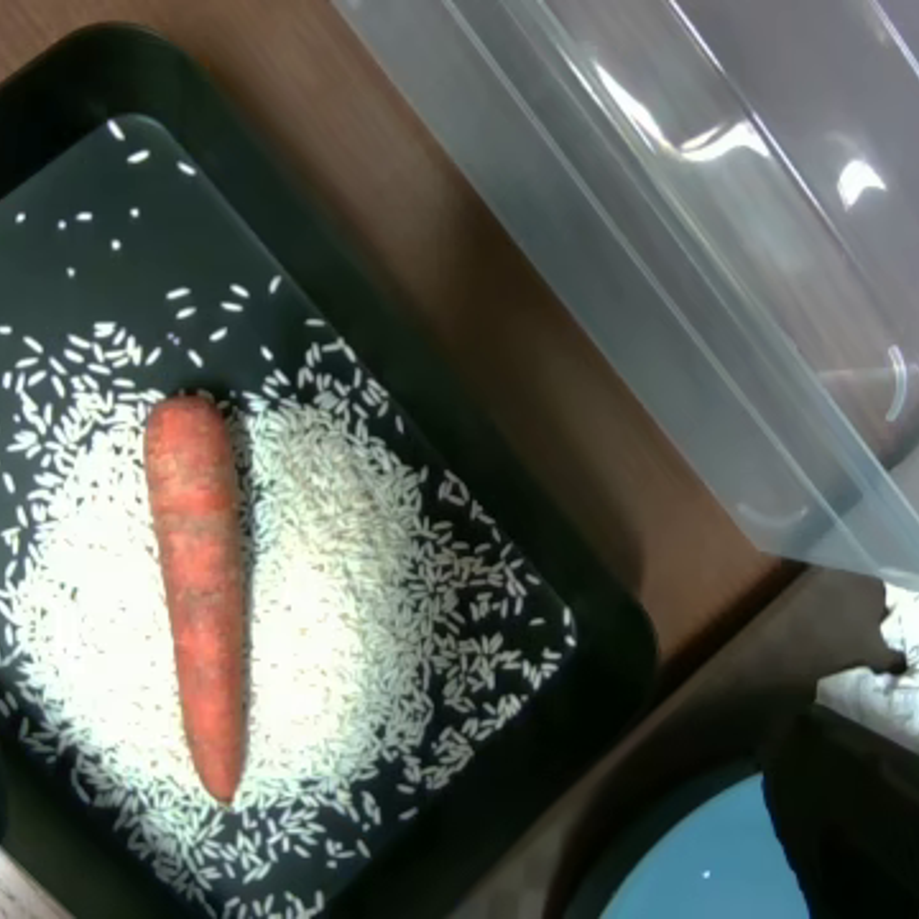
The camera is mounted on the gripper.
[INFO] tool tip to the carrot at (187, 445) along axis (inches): 6.2
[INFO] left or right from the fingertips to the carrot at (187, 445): left
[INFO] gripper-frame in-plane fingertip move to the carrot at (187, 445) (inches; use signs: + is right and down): [-2.3, 1.4]
